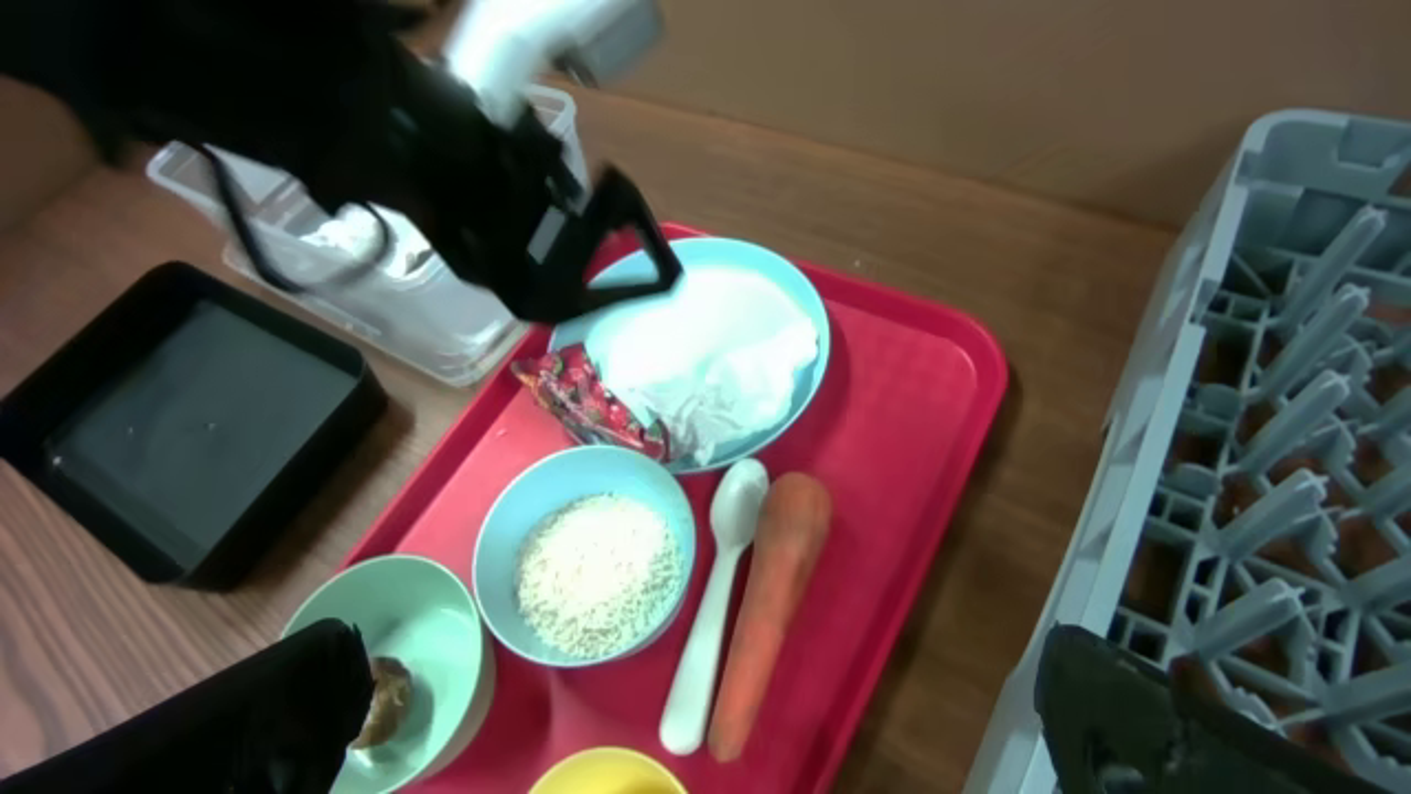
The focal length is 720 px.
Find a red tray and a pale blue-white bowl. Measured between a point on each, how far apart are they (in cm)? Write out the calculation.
Red tray: at (889, 431), depth ≈ 42.4 cm
Pale blue-white bowl: at (580, 473), depth ≈ 40.4 cm
Gap across the image ≈ 18.1 cm
Depth gap = 42.4 - 40.4 = 2.0 cm
Straight-line distance = √(gap across the image² + depth gap²) = √(18.1² + 2.0²) = 18.2 cm
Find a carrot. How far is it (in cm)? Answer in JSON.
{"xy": [796, 514], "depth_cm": 36.7}
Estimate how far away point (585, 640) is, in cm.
37.4
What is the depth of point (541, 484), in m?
0.402
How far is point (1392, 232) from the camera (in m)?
0.388
